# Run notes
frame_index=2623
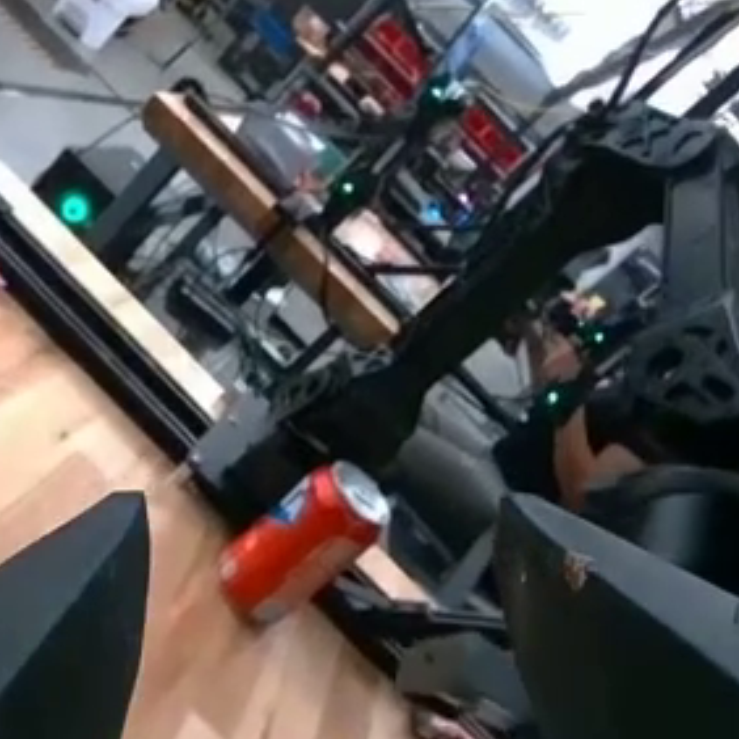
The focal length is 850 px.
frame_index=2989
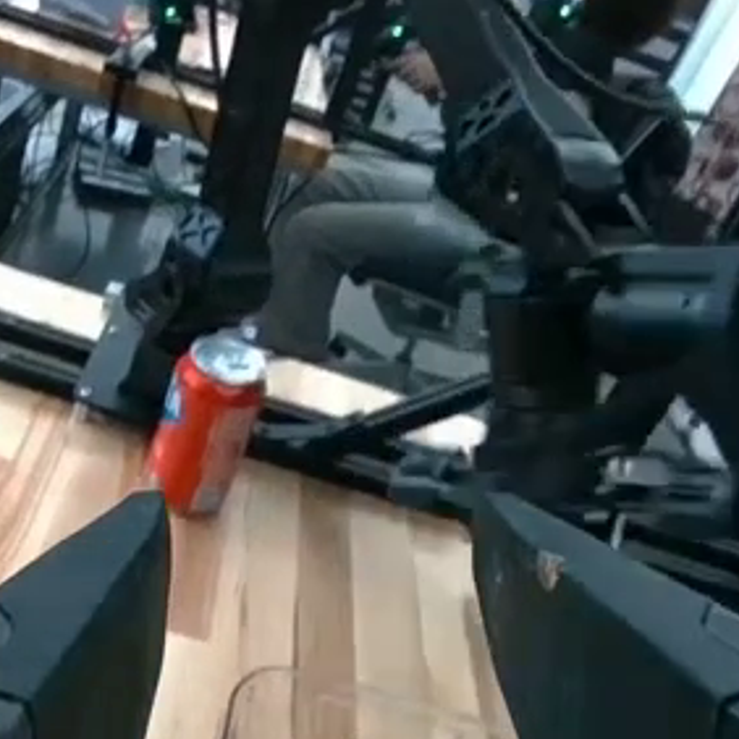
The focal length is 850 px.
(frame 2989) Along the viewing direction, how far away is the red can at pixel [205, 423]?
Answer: ~579 millimeters
